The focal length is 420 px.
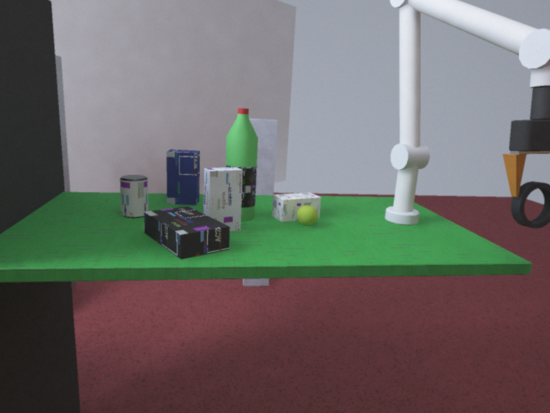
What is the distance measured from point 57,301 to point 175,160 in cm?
60.7

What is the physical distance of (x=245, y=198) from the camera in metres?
1.176

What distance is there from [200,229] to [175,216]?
0.117 m

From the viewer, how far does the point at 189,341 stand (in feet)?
7.052

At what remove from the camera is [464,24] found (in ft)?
3.302

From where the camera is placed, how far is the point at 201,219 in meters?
0.995

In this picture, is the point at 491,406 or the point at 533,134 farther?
the point at 491,406

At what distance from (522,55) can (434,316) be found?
2.003 metres

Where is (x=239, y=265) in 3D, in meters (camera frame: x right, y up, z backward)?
(-0.074, -0.124, -0.877)

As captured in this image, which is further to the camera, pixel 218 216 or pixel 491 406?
pixel 491 406

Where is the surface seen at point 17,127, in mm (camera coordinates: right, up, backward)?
(-654, 200, -1065)

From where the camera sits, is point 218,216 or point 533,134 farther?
point 218,216

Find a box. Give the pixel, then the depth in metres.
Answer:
[182,177], 1.311 metres

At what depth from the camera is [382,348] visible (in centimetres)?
218.2

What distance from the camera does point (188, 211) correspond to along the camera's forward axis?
3.465 feet

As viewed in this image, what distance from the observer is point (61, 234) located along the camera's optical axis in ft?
3.301

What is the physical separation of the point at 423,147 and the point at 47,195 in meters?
1.128

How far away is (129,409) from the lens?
1.669m
